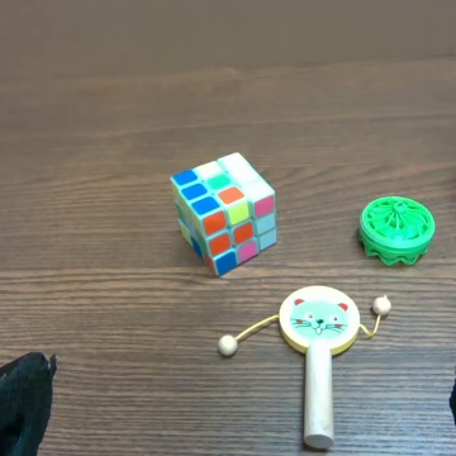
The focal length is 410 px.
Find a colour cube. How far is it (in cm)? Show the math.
Position in the image: (223, 194)
Edge pixels: (210, 163), (245, 260)
Apparent span = √((245 - 210)² + (260 - 163)²) = 103 px
Real span ≈ 7.6 cm
Distance from the camera = focal length × real span / apparent span = 410 × 7.6 / 103 = 30.3 cm
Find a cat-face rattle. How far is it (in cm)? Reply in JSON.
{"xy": [319, 316], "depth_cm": 26.0}
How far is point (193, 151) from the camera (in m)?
0.429
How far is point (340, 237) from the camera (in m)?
0.322
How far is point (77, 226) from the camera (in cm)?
35.4
